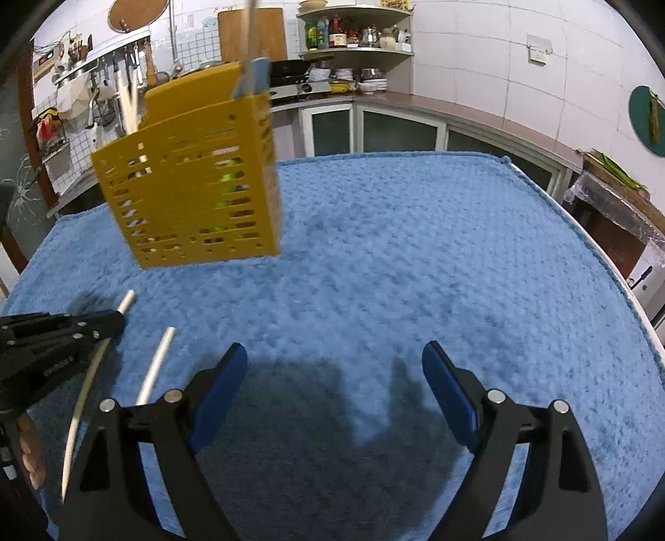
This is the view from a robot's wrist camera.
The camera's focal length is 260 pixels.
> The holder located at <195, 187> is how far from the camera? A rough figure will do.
Around 16cm.
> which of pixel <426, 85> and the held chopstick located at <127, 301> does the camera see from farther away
Pixel <426, 85> lies farther out.
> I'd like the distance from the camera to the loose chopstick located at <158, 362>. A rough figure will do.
Looks like 14cm.
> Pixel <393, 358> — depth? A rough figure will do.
Approximately 14cm.
